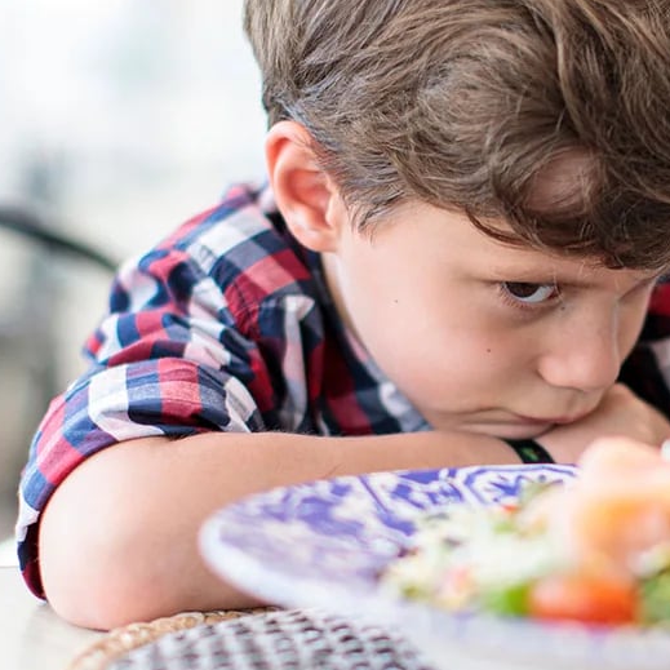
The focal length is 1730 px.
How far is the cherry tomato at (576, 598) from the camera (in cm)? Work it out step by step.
Opposite edges: (528, 591), (637, 602)
True size: about 3.5 cm
Size in pixels = sqrt((637 - 528)^2 + (602 - 591)^2) = 110 px
Depth = focal length * true size / size in pixels = 1730 * 3.5 / 110 = 55.0 cm
